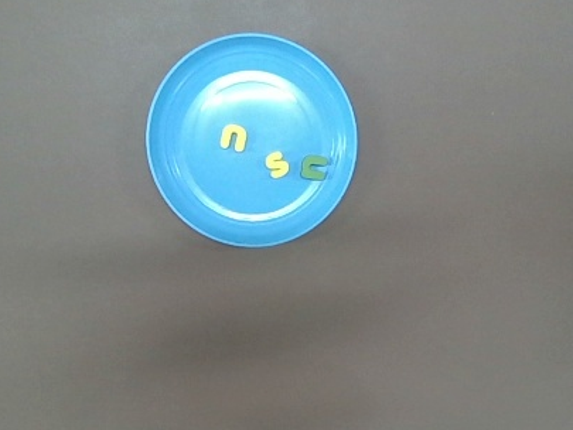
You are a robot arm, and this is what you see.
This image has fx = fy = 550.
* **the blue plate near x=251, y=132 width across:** 196 millimeters
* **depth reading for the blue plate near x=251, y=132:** 532 millimeters
